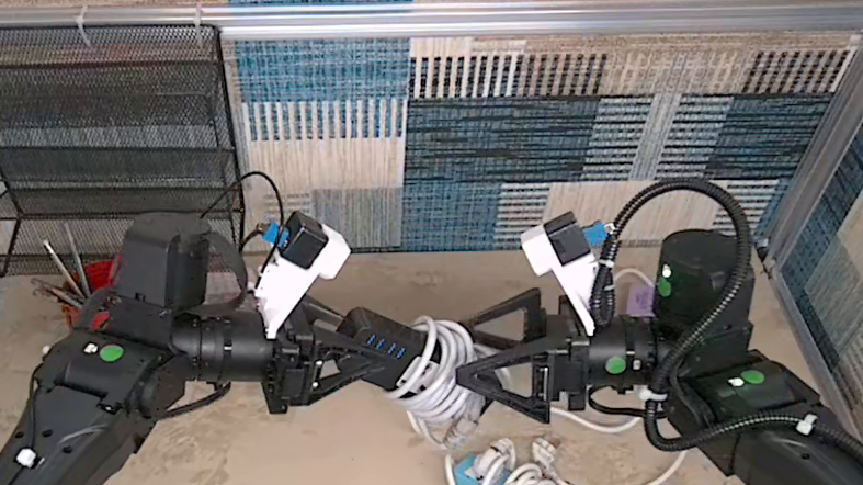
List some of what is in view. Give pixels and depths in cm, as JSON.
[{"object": "black wire mesh shelf", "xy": [35, 128], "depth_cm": 110.2}]
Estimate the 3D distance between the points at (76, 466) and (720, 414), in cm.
44.1
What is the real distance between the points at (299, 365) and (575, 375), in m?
0.215
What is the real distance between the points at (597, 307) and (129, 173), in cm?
73.4
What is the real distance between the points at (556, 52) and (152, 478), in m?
0.718
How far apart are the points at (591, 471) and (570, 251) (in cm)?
44.0
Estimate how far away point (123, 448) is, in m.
0.547
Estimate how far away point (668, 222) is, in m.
1.237
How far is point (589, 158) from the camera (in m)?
1.152
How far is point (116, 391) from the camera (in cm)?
54.3
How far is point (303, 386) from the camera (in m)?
0.645
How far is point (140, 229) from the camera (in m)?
0.592
